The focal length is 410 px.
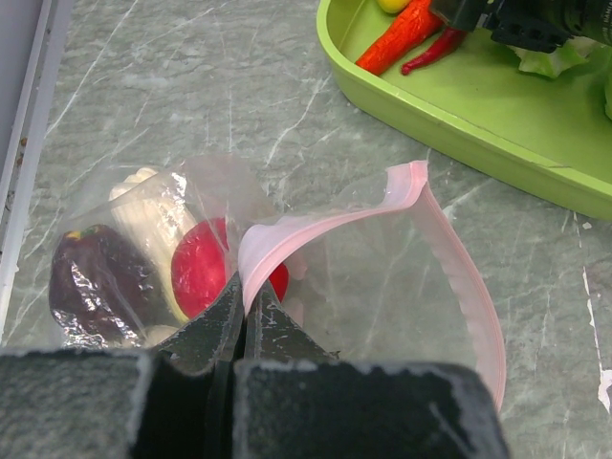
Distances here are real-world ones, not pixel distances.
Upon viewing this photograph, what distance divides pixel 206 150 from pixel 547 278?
0.33 meters

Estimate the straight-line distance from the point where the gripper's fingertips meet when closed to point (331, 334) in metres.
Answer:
0.22

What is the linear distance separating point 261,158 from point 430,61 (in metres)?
0.19

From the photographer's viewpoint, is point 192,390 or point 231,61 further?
point 231,61

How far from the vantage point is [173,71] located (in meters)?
0.42

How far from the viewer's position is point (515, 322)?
0.36m

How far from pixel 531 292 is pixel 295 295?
0.658 ft

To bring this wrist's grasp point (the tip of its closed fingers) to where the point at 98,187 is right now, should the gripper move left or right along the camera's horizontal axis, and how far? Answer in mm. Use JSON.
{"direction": "left", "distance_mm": 180}

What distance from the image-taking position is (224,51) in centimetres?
42.5

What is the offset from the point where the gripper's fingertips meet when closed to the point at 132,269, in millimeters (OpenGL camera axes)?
(-114, -12, -157)

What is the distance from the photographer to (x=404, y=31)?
0.40m

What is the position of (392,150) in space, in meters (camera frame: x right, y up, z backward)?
(0.081, 0.074, -0.399)

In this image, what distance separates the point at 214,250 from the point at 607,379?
328 mm

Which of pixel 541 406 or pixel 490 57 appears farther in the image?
pixel 490 57

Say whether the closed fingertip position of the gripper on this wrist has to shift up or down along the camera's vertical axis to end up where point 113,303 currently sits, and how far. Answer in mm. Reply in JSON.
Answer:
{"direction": "down", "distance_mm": 35}

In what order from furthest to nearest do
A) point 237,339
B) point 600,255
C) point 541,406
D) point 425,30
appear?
point 425,30, point 600,255, point 541,406, point 237,339

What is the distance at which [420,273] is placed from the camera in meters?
0.37

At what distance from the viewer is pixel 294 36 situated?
432 millimetres

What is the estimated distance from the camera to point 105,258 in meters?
0.30

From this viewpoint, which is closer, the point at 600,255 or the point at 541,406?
the point at 541,406

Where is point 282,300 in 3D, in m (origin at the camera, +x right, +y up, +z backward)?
(-0.021, -0.062, -0.358)

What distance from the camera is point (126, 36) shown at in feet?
1.40

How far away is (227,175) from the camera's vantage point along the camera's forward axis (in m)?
0.38

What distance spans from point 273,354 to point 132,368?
4.7cm

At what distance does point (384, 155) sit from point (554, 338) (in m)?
0.21

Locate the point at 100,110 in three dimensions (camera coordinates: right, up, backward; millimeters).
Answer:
(-209, 121, -402)

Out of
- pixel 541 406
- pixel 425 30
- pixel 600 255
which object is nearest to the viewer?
pixel 541 406
